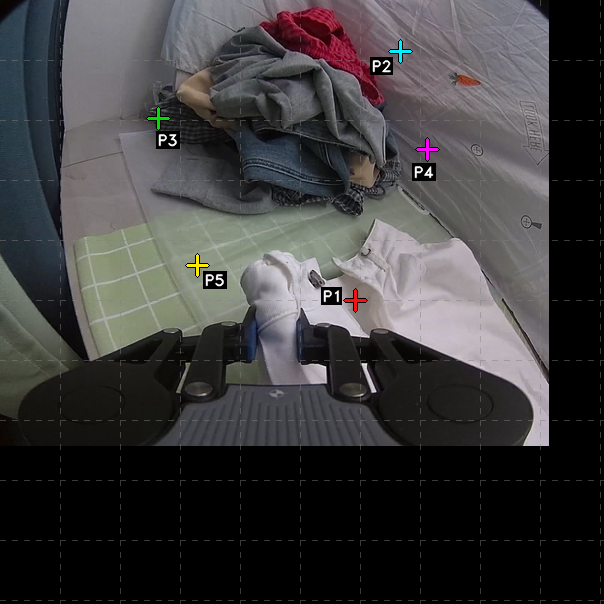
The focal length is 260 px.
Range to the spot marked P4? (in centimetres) Roughly 50.1 centimeters
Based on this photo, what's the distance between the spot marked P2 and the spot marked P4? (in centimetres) Roughly 24.0 centimeters
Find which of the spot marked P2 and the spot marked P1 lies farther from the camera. The spot marked P2
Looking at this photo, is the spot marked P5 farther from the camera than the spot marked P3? No
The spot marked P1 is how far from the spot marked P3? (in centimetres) Roughly 41.3 centimeters
